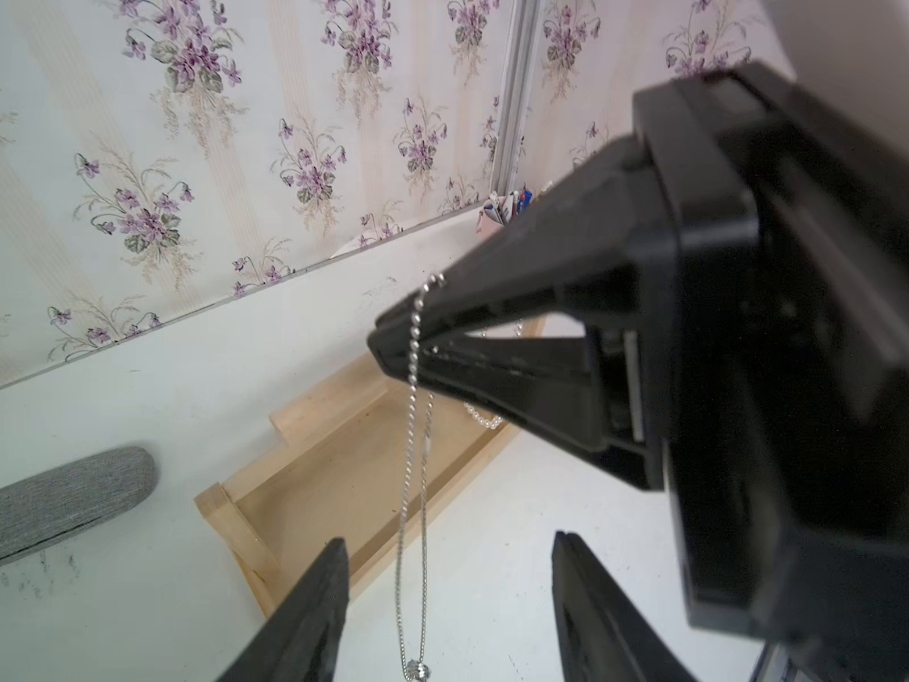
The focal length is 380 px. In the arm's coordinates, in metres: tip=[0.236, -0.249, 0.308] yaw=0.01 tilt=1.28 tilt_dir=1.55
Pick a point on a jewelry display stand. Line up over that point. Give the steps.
Jewelry display stand: pixel (317, 491)
Where the gripper would land: below the image
Offset right in the image ~ -0.118 m
Offset up in the image ~ 0.151 m
Image right, in the arm's axes = (cos(yaw), sin(yaw)) = (cos(0.01), sin(0.01)) = (1.000, 0.010)
Image up, in the arm's axes = (-sin(yaw), cos(yaw)) = (-0.010, 1.000)
Move = offset right * image right + offset up * image up = -0.118 * (1.000, 0.010) + 0.151 * (-0.010, 1.000) = (-0.120, 0.150) m
New position = tip + move = (0.236, -0.249) + (-0.120, 0.150) = (0.116, -0.099) m
Distance to move = sqrt((-0.120)**2 + 0.150**2) = 0.192 m
Lined up already (within 0.02 m)? 0.192 >= 0.02, so no
